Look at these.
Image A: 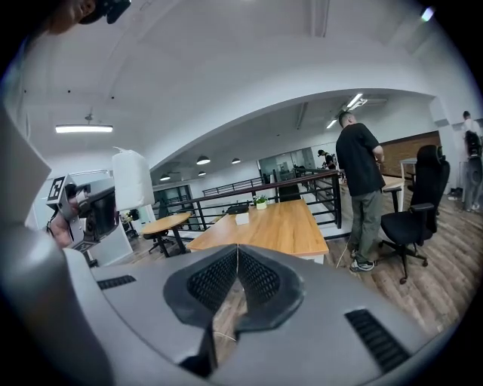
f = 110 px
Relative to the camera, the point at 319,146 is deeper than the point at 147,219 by 8 feet.
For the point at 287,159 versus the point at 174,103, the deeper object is the point at 287,159.
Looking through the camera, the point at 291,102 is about 5 feet away.
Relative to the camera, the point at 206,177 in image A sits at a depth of 27 feet.
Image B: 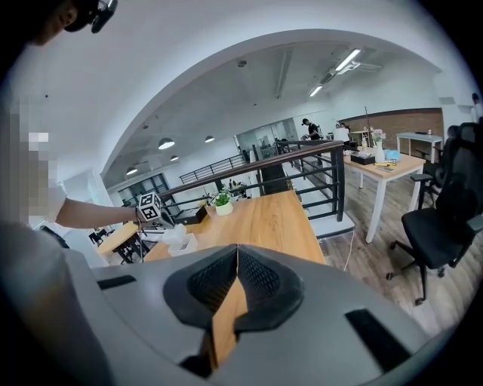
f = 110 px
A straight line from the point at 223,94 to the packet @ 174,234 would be 16 feet long.
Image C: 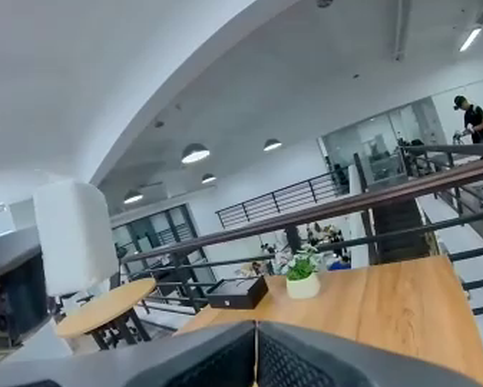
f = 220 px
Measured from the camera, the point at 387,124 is 18 feet away.
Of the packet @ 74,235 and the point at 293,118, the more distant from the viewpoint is the point at 293,118.
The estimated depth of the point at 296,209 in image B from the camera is 2 feet.
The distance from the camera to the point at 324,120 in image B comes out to 15 feet.
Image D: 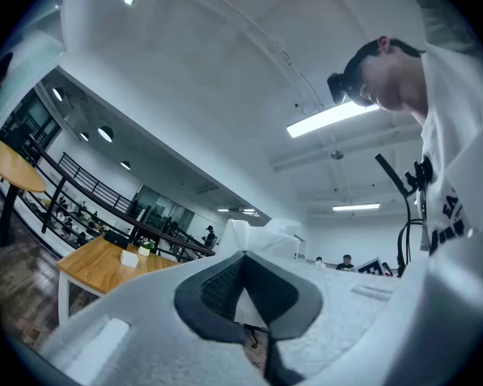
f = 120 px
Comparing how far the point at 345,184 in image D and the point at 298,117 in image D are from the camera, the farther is the point at 345,184 in image D.
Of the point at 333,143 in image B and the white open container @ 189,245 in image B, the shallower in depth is the white open container @ 189,245 in image B.
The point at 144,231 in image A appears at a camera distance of 5 feet.
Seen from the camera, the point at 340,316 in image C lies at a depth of 2 feet.
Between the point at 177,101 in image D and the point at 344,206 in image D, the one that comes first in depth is the point at 177,101 in image D.
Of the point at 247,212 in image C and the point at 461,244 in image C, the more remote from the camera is the point at 247,212 in image C.
